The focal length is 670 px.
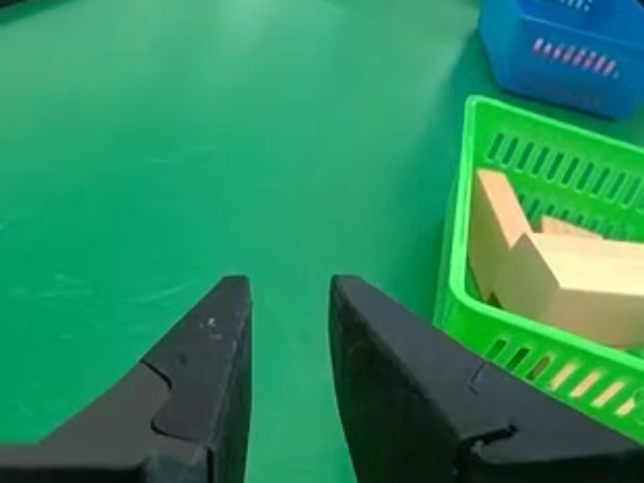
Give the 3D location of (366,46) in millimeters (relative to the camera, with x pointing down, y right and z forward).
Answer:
(-145, 31, 496)

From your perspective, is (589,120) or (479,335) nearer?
(479,335)

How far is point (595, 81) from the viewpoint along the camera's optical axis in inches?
18.64

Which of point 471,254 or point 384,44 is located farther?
point 384,44

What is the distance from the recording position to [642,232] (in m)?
0.34

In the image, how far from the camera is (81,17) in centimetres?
41.5

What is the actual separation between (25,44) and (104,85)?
61 millimetres

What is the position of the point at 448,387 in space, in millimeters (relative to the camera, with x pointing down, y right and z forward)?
(15, 12, 72)

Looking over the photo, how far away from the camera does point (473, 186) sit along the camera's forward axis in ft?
1.05

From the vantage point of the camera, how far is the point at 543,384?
232 millimetres

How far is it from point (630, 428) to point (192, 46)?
1.057ft

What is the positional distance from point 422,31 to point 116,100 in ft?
0.94

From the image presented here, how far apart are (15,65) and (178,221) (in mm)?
154

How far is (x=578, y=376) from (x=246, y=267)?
130 mm

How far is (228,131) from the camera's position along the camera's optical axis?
36.0 centimetres

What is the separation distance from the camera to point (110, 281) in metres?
0.26

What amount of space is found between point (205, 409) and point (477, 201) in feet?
0.87

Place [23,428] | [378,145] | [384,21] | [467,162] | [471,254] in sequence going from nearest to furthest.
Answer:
[23,428], [467,162], [471,254], [378,145], [384,21]

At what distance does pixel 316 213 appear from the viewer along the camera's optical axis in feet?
1.07

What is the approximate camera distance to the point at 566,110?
49.7cm

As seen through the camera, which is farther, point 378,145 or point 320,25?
point 320,25

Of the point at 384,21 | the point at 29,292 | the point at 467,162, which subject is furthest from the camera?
the point at 384,21

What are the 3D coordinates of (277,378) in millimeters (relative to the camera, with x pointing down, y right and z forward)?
(49, -17, 247)
